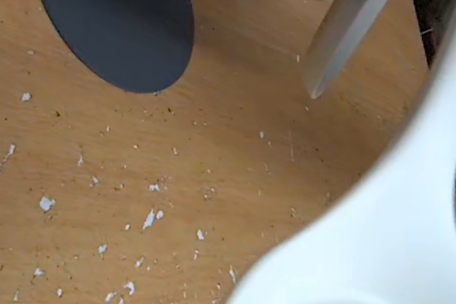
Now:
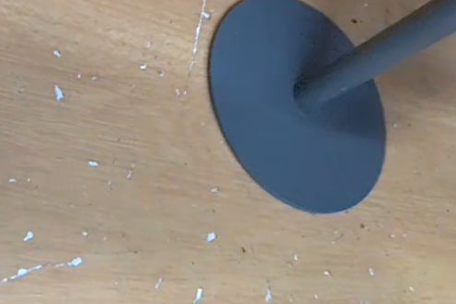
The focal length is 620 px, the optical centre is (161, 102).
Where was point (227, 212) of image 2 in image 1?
[43, 75]
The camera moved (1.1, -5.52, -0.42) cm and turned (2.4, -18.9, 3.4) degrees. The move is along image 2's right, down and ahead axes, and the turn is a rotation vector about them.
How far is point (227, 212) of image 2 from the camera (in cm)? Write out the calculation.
Match in image 1: (43, 75)
Lens distortion: small, but non-square pixels can throw off triangulation
Estimated depth ≈ 33.8 cm
